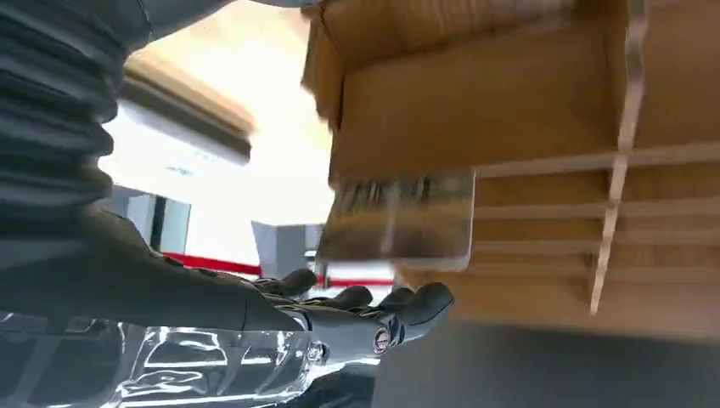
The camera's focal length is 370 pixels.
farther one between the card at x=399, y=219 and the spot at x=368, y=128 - The spot at x=368, y=128.
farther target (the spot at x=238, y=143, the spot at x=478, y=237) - The spot at x=238, y=143.
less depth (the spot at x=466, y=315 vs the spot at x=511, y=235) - The spot at x=511, y=235.
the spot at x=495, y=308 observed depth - 9 inches.
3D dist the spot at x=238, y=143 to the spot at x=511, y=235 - 9 inches.
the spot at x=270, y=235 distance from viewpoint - 67 inches.
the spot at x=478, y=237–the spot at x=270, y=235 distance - 63 inches.
